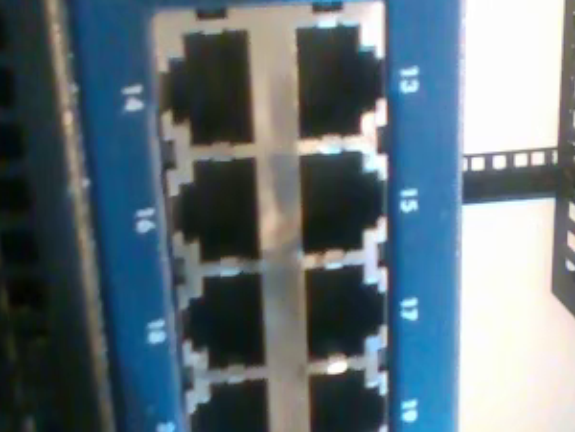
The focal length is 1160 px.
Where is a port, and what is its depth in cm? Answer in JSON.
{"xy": [344, 304], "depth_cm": 14.2}
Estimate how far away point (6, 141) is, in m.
0.118
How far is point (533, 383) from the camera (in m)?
2.951
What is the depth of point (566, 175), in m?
0.553
